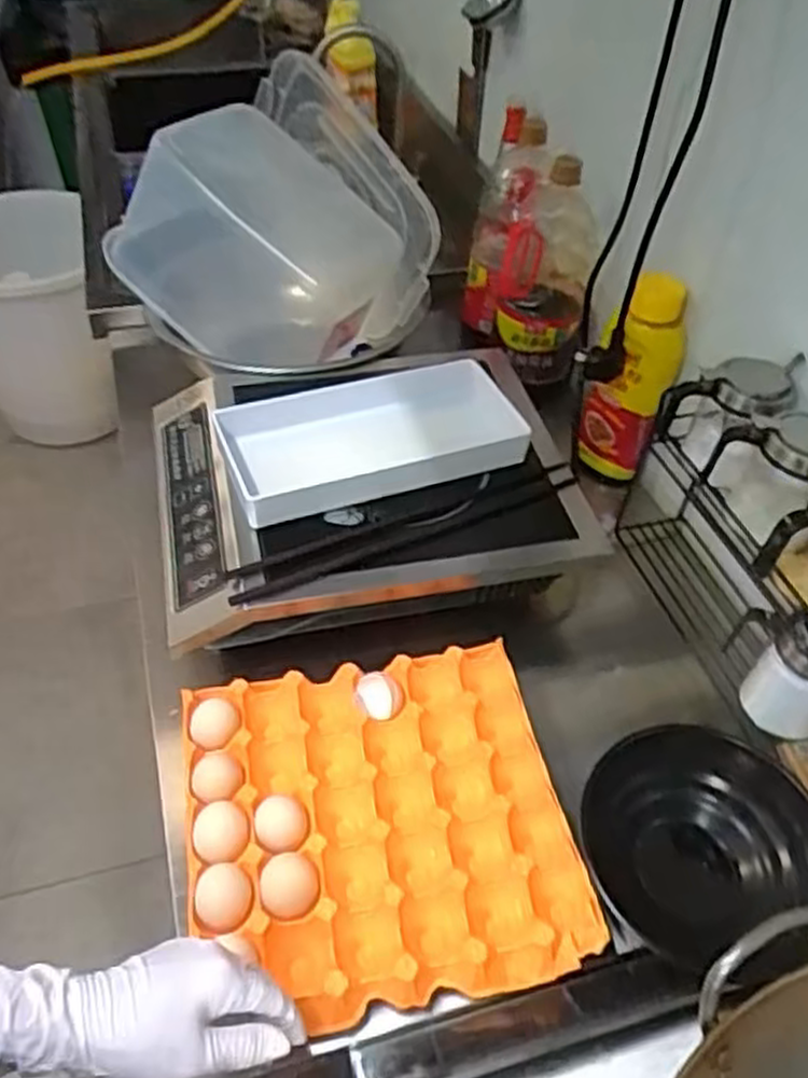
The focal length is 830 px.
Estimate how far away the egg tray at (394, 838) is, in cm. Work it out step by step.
Endpoints: (186, 916), (570, 825)
Physical span ≈ 32.0 cm
Span in pixels = √((570 - 186)² + (916 - 825)²) = 395 px
Distance from the camera = focal length × physical span / span in pixels = 830 × 32.0 / 395 = 67.2 cm
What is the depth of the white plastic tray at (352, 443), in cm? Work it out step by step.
Endpoints: (230, 473), (513, 404)
Physical span ≈ 30.3 cm
Span in pixels = √((513 - 230)² + (473 - 404)²) = 291 px
Distance from the camera = focal length × physical span / span in pixels = 830 × 30.3 / 291 = 86.4 cm
